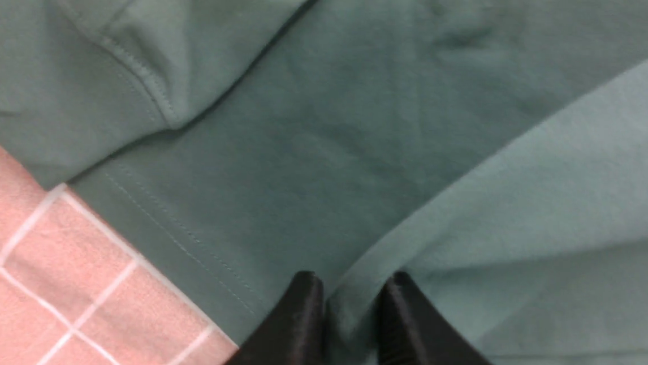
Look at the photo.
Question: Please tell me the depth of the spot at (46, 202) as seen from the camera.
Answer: 20.2 cm

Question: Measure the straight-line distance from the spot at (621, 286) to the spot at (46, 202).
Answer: 20.7 cm

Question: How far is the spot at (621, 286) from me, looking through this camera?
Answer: 15.9 cm

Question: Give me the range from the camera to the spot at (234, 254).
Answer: 19.5 cm

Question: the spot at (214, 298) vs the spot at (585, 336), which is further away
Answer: The spot at (214, 298)

